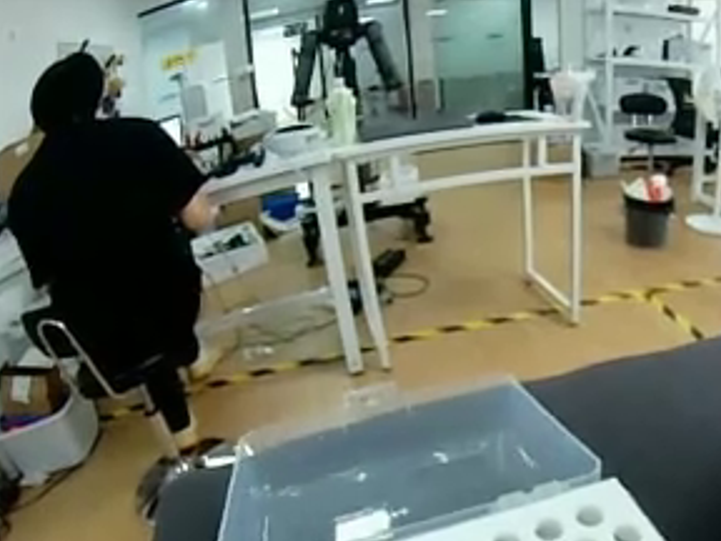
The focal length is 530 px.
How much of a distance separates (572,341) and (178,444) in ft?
4.460

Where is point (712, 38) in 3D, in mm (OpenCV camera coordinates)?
(2908, -2417, 3851)

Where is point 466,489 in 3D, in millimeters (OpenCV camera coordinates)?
(45, 95, 213)

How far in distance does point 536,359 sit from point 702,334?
0.641 meters

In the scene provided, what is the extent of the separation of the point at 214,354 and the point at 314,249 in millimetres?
1084

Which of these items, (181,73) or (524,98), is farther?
(524,98)

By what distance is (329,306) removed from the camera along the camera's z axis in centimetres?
235.9

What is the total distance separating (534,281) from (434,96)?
398.1 cm

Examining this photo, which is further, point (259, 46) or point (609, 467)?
point (259, 46)

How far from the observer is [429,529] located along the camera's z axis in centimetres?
13.9

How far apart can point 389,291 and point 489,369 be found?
2.639ft

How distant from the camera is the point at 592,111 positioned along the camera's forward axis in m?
4.262

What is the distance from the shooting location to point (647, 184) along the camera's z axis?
2.369 metres

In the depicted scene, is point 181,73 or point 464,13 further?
point 464,13

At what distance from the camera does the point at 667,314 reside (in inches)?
70.38

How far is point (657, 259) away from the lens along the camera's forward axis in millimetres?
2258

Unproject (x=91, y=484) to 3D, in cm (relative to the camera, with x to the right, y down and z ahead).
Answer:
(-98.8, 63.4, 159.2)

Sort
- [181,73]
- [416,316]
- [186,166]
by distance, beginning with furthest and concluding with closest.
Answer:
[181,73] > [416,316] > [186,166]

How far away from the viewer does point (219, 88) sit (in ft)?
17.256

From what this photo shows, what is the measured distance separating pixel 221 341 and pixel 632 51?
13.248ft

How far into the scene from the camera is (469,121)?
1.736 m

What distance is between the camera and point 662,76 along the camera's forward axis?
4.021 meters

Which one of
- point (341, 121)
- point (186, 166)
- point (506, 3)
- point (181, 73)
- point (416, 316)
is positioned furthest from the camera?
point (506, 3)
